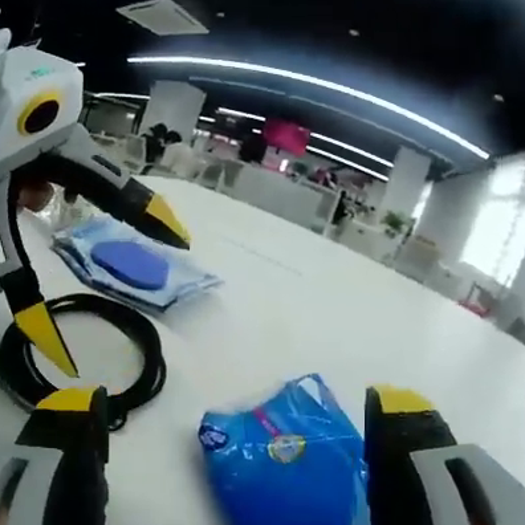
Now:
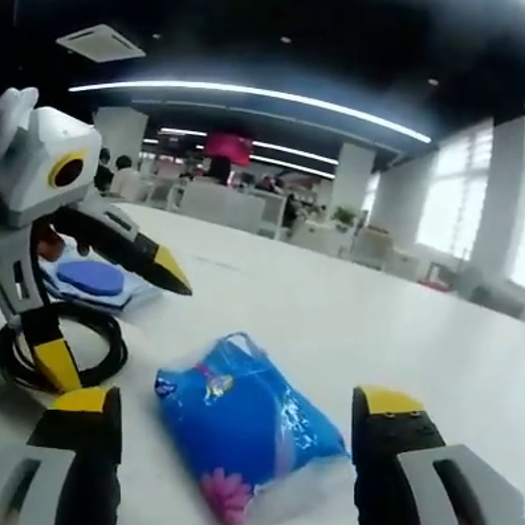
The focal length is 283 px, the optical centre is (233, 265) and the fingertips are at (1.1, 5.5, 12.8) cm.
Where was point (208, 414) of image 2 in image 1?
[267, 478]
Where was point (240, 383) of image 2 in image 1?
[313, 449]
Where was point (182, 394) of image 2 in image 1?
[235, 449]
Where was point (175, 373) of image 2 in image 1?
[225, 416]
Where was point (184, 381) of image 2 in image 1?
[237, 428]
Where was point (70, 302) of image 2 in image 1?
[102, 294]
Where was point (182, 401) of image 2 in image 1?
[235, 458]
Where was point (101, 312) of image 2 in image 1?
[137, 310]
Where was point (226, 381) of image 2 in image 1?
[294, 443]
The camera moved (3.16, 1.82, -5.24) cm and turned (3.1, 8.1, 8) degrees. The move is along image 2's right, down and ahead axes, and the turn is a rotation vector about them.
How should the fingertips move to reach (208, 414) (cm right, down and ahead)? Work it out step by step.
In image 1: (267, 478)
Lens distortion: too large to triangulate
Depth: about 15.2 cm
Right of the camera: about -1.5 cm
Down from the camera: about 8.9 cm
Offset = (right, down, depth) - fingertips = (-1.5, 8.9, 15.2) - (1.1, 5.5, 12.8) = (-2.6, 3.4, 2.4) cm
Would closing now pinch that exact spot? no
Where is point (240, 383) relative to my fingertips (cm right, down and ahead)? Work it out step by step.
In image 1: (313, 449)
Lens distortion: too large to triangulate
Depth: about 16.7 cm
Right of the camera: about 0.5 cm
Down from the camera: about 7.4 cm
Offset = (right, down, depth) - fingertips = (0.5, 7.4, 16.7) - (1.1, 5.5, 12.8) = (-0.6, 1.9, 3.9) cm
Would closing now pinch that exact spot? no
